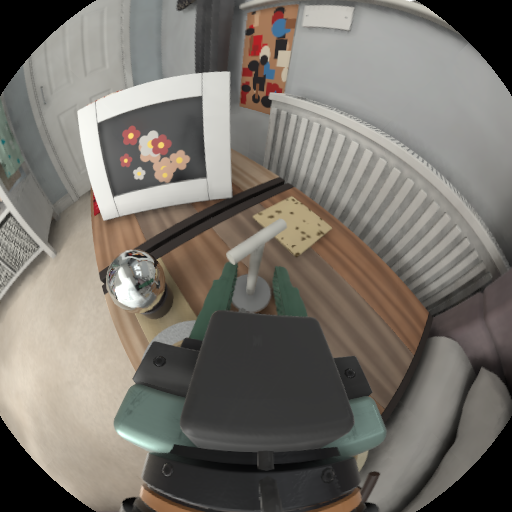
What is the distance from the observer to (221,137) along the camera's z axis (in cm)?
24.1

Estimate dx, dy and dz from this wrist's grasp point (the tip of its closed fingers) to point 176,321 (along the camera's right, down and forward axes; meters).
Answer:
(-0.094, 0.063, 0.024)

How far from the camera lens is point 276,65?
13.25 inches

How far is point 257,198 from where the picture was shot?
0.324 m

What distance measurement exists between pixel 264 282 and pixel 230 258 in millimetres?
113

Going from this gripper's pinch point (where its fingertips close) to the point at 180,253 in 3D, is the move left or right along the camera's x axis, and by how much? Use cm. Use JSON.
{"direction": "left", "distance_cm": 10.8}

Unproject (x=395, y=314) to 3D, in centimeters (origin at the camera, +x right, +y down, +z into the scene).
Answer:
(22.1, 9.3, 21.9)

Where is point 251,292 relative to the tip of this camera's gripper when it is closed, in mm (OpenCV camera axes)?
(-5, 27, 39)

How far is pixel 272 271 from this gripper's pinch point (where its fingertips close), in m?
0.080

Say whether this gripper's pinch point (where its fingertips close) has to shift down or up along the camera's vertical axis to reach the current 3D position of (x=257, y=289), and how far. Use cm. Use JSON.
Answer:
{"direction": "down", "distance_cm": 2.6}

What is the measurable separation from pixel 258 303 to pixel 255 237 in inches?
4.27

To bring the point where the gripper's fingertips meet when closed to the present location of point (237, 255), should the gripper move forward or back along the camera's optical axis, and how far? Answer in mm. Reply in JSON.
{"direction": "back", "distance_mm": 49}

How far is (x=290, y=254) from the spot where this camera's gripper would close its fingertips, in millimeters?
109

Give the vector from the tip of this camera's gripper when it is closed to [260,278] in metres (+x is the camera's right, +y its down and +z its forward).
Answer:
(0.006, 0.013, 0.061)

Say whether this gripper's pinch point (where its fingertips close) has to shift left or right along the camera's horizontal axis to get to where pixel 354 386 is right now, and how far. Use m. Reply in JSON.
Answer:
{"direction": "right", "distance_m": 0.034}

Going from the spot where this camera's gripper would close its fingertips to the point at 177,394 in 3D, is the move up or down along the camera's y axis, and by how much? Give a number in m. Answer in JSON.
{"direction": "down", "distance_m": 0.025}

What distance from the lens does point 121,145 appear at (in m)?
0.202

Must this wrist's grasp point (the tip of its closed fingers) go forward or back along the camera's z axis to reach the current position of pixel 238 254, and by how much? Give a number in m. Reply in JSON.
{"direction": "back", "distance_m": 0.049}

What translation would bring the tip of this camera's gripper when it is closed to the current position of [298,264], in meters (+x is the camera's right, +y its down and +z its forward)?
(0.061, -0.003, 0.087)
